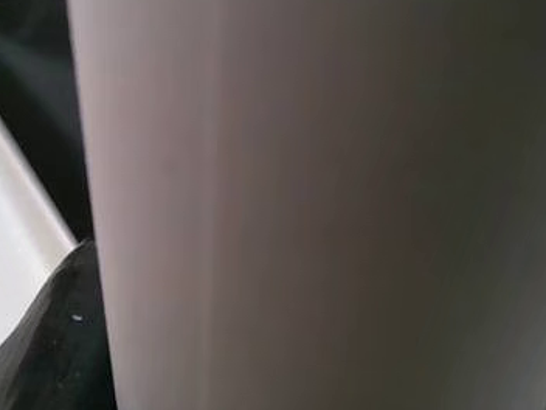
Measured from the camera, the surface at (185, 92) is 4.7 cm away.
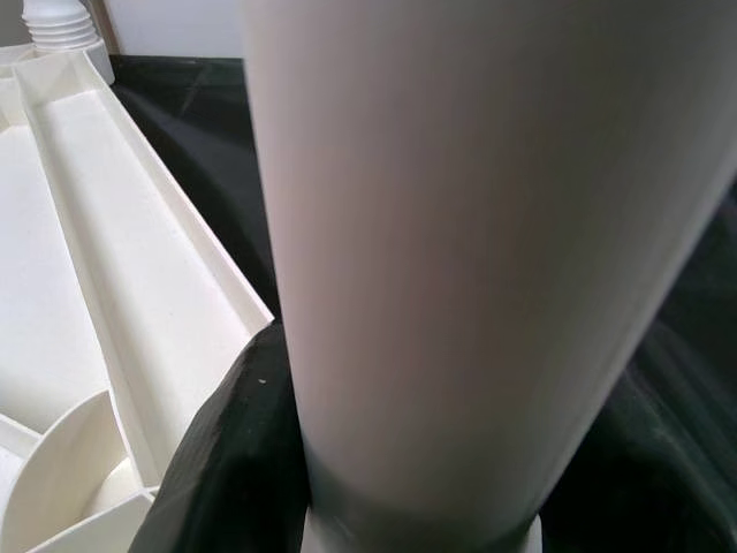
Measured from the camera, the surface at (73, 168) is 28.3 cm away.
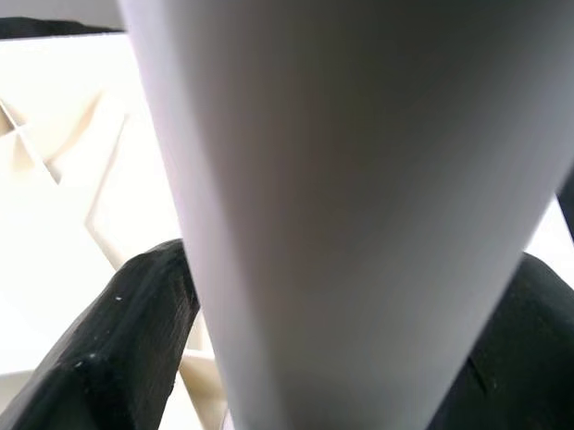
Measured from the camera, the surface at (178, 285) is 7.3 cm away.
